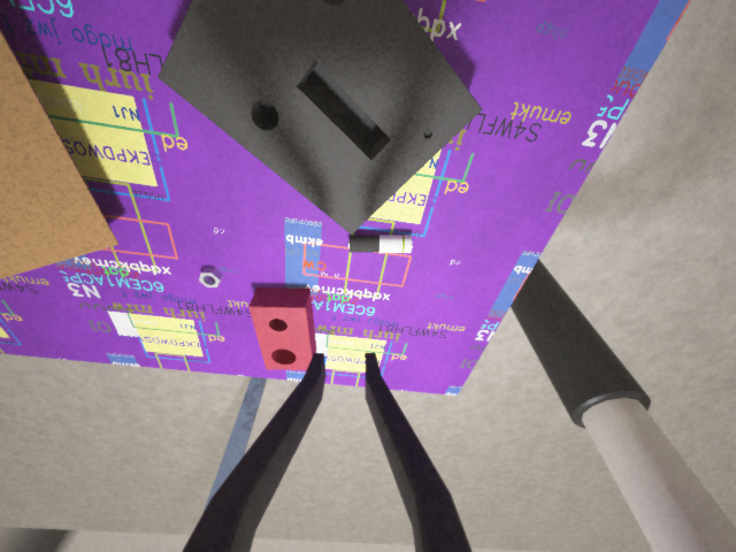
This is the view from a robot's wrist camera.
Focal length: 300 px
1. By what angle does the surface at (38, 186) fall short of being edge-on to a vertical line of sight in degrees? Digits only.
47
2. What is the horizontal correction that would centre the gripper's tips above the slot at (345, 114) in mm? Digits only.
93
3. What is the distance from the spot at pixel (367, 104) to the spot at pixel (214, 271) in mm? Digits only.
193
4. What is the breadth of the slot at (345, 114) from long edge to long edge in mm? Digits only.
16
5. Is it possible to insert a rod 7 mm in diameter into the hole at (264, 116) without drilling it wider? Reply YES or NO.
YES
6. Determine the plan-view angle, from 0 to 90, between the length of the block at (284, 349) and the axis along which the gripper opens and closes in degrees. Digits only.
88
